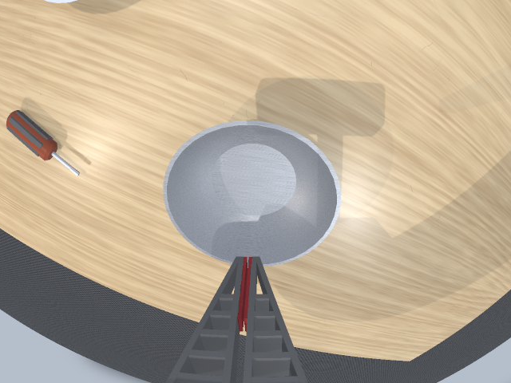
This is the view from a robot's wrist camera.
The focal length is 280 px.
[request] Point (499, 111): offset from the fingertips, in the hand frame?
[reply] Right 21.4 cm, up 7.7 cm and forward 8.5 cm
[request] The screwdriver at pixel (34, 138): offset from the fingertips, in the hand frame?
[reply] Left 19.9 cm, up 5.3 cm and forward 8.4 cm
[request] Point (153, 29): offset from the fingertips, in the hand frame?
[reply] Left 6.9 cm, up 12.4 cm and forward 8.7 cm
